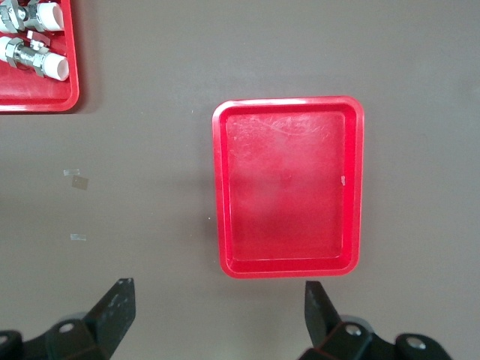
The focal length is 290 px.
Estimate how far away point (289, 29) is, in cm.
50.3
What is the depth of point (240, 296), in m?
0.60
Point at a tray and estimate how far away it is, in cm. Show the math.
Pixel: (289, 188)
Endpoints: (287, 98), (292, 276)
Apparent size = √((292 - 287)² + (276 - 98)²) = 178 px
True size ≈ 33.1 cm
Distance from the camera = focal length · true size / apparent size = 290 · 33.1 / 178 = 53.9 cm
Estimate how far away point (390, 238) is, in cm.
56.8
